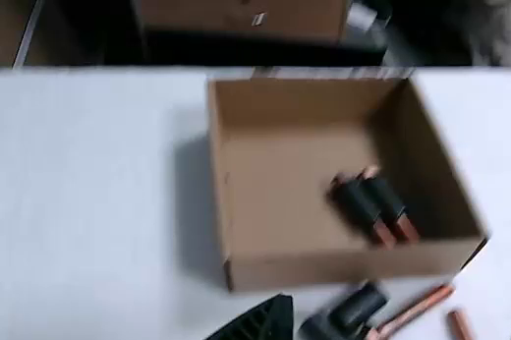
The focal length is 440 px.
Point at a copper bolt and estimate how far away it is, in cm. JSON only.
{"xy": [376, 338], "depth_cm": 26.9}
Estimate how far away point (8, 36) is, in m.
1.02
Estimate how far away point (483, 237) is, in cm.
26.5
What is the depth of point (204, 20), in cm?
110.9
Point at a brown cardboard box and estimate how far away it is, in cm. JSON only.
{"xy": [298, 19], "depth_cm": 114.8}
